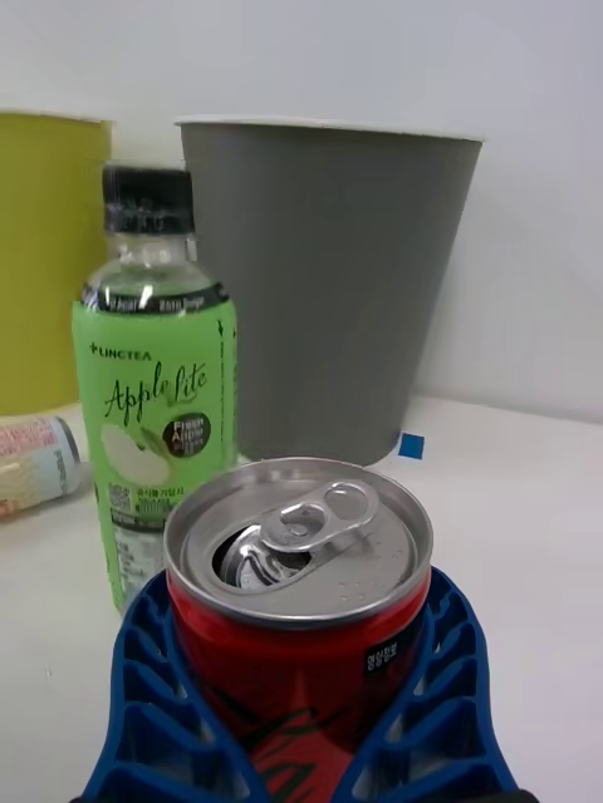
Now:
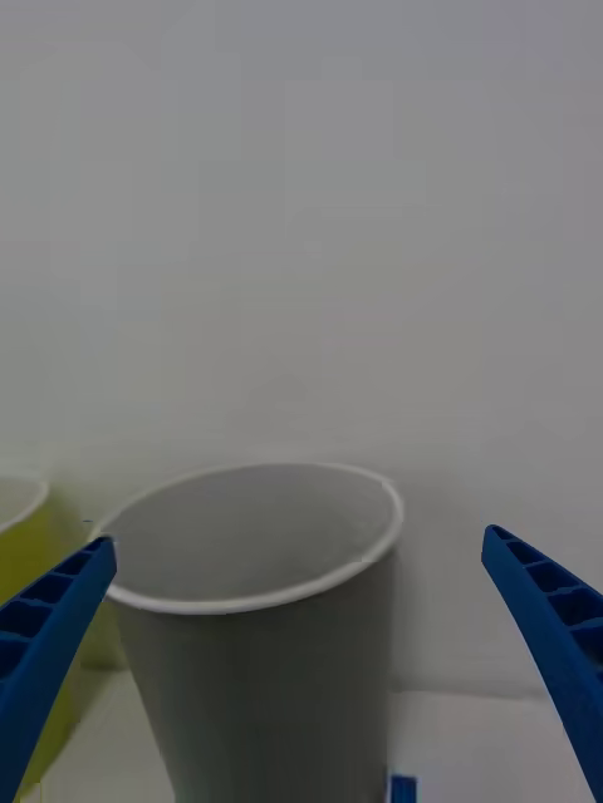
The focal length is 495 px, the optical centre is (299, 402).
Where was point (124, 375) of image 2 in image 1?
[209, 24]
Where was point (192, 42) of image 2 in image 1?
out of view
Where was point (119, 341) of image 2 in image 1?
out of view
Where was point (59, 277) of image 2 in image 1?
out of view
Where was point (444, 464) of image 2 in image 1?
[520, 171]
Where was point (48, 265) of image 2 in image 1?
out of view
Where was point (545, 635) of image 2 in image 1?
on the gripper
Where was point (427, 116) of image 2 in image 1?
out of view
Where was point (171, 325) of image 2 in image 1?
out of view
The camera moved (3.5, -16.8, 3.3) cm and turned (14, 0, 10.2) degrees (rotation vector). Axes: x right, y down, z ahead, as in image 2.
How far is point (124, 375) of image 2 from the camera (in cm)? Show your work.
Match in image 1: (209, 24)
Lens distortion: too large to triangulate
Depth ≈ 44.1 cm
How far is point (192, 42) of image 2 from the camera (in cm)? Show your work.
Match in image 1: out of view, so can't triangulate
Depth ≈ 36.0 cm
